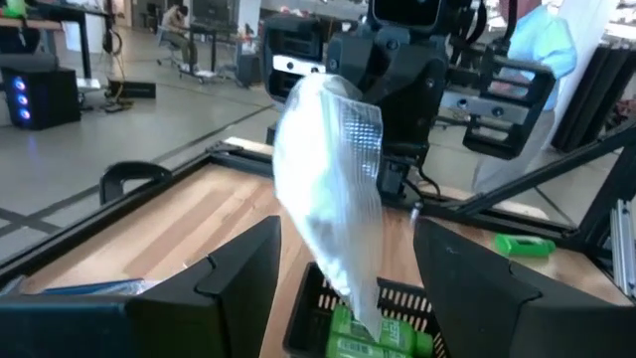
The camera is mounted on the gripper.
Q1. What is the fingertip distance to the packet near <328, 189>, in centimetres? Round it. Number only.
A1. 2

